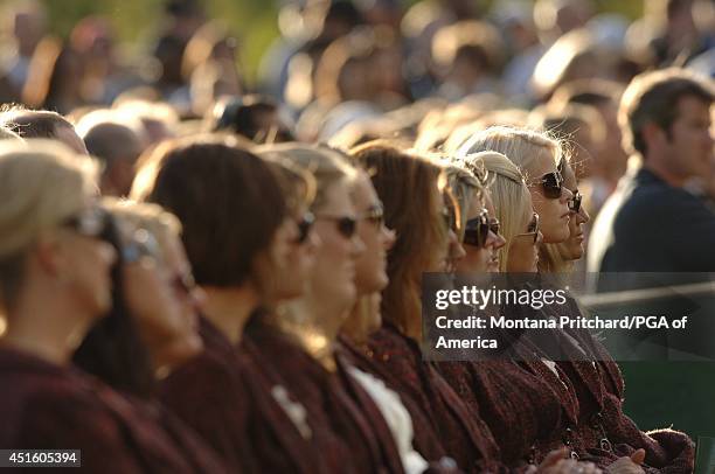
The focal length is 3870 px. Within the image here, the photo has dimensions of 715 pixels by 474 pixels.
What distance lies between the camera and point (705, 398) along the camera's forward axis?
12359mm

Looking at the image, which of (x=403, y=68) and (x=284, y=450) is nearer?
(x=284, y=450)

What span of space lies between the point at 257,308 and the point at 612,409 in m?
4.31

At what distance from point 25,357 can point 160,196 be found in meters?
1.68

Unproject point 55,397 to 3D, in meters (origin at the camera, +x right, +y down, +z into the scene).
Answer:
(-0.50, 0.27, 6.47)

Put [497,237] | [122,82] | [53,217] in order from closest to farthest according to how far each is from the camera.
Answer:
[53,217] < [497,237] < [122,82]

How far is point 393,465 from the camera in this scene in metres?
8.79

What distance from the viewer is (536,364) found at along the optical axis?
38.7 ft

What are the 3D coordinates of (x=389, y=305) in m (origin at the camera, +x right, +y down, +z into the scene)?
(0.09, 0.18, 10.45)

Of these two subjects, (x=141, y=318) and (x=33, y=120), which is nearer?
(x=141, y=318)

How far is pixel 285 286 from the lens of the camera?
26.9 ft

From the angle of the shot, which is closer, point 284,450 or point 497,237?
point 284,450

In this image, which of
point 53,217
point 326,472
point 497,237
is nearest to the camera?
point 53,217

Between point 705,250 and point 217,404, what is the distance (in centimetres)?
904

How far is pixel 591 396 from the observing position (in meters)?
12.3

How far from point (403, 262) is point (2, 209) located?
388 cm

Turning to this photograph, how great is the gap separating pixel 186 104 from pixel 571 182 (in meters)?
15.4

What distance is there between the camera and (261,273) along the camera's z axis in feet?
26.8

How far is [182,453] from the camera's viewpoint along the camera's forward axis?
7.11 metres

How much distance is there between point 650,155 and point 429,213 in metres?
7.48

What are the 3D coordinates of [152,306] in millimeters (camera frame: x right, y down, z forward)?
(-389, 132, 7352)

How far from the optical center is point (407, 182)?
1034cm

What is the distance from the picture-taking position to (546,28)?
34500 millimetres
